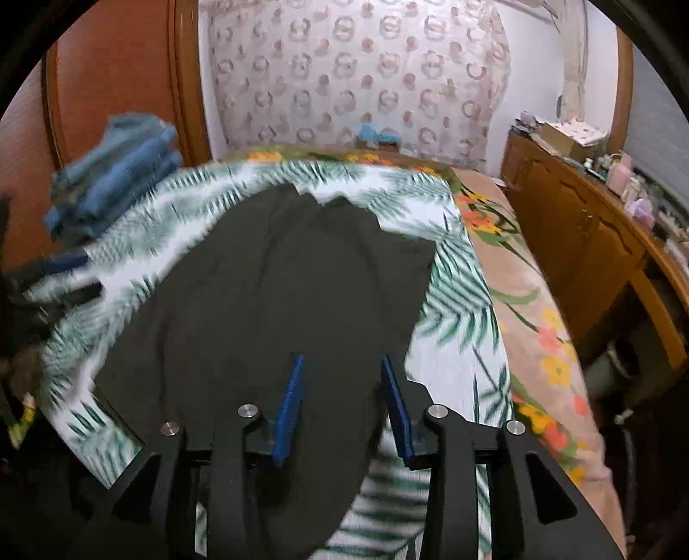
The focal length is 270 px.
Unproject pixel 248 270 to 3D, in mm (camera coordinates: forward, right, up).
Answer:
(221, -75, 27)

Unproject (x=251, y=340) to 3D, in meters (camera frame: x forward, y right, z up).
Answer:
(0.177, -0.058, -0.026)

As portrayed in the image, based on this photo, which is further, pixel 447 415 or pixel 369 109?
pixel 369 109

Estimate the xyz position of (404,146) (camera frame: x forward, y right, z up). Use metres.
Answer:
(1.709, 0.491, 1.135)

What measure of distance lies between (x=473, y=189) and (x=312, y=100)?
4.430 feet

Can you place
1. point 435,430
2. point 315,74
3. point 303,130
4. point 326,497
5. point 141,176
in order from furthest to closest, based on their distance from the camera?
1. point 303,130
2. point 315,74
3. point 141,176
4. point 326,497
5. point 435,430

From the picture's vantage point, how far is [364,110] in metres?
1.579

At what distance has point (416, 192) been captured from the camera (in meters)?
0.362

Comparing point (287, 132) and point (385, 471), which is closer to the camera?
point (385, 471)

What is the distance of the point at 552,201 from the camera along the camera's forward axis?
1054 mm

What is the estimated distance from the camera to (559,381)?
14.39 inches

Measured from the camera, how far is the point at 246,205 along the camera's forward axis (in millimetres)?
295

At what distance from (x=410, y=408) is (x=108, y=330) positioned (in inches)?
9.82

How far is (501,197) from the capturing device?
3.286 ft

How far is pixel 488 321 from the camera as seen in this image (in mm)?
194

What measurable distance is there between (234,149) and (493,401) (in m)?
2.413

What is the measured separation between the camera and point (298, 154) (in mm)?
1162

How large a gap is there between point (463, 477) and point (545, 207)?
1.668m

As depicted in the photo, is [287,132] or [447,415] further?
[287,132]

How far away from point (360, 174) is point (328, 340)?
12.44 inches

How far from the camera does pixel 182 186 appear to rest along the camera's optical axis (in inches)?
14.21

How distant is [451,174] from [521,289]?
821 mm

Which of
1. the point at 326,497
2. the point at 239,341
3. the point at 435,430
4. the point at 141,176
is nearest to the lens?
the point at 435,430
